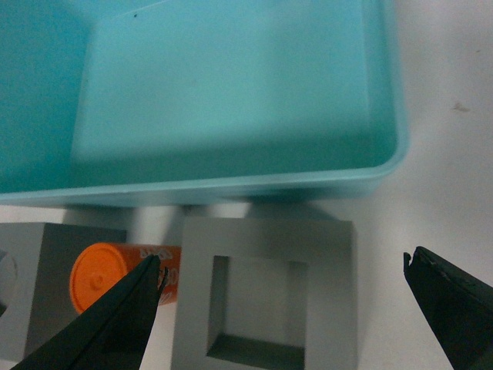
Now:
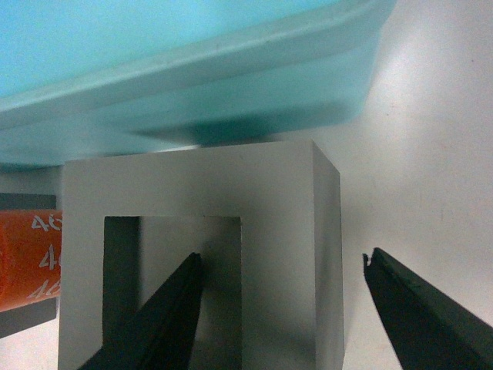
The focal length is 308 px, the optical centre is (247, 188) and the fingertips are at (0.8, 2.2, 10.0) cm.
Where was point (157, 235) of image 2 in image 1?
[241, 269]
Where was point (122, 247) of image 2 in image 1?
[219, 275]
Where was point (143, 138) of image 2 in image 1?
[220, 199]
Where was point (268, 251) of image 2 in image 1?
[326, 285]
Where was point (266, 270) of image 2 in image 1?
[324, 297]
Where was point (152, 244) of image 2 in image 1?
[238, 275]
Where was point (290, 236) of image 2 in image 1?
[340, 277]
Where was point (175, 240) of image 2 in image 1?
[254, 273]
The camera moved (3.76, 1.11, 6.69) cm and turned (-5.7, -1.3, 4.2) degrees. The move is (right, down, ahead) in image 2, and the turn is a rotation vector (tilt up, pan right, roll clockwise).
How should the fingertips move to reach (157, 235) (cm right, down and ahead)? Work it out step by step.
Match in image 1: (241, 269)
Lens distortion: small
Without the rotation = (241, 269) rotated by (5.7, 1.3, -4.2) degrees = (253, 237)
Disparity in x = 253 − 157 = 96 px
Pixels from centre = 253 − 247 = 6 px
Depth = (focal length × move right − pixels from centre × move ahead) ÷ disparity = (308 × 3.76 − 6 × 6.69) ÷ 96 = (1158.08 − 40.14) ÷ 96 = 1117.94 ÷ 96 = 11.6 cm
Right of the camera = (x − centre x) × depth ÷ focal length = (157 − 247) × 11.6 ÷ 308 = -3.4 cm
Down from the camera = (y − centre y) × depth ÷ focal length = (235 − 188) × 11.6 ÷ 308 = 1.8 cm
From the fingertips = (right, down, depth) − fingertips = (-3.4, 1.8, 11.6) − (0.8, 2.2, 10.0) = (-4.2, -0.4, 1.6) cm
Between the fingers? no
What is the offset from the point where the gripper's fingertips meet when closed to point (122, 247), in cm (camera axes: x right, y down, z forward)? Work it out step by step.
Match in image 1: (219, 275)
Lens distortion: small
Without the rotation = (219, 275) rotated by (5.7, 1.3, -4.2) degrees = (232, 244)
Disparity in x = 232 − 122 = 110 px
Pixels from centre = 232 − 247 = -15 px
Depth = (focal length × move right − pixels from centre × move ahead) ÷ disparity = (308 × 3.76 − (-15) × 6.69) ÷ 110 = (1158.08 − (-100.35)) ÷ 110 = 1258.43 ÷ 110 = 11.4 cm
Right of the camera = (x − centre x) × depth ÷ focal length = (122 − 247) × 11.4 ÷ 308 = -4.6 cm
Down from the camera = (y − centre y) × depth ÷ focal length = (247 − 188) × 11.4 ÷ 308 = 2.2 cm
From the fingertips = (right, down, depth) − fingertips = (-4.6, 2.2, 11.4) − (0.8, 2.2, 10.0) = (-5.4, 0.0, 1.4) cm
Between the fingers? no
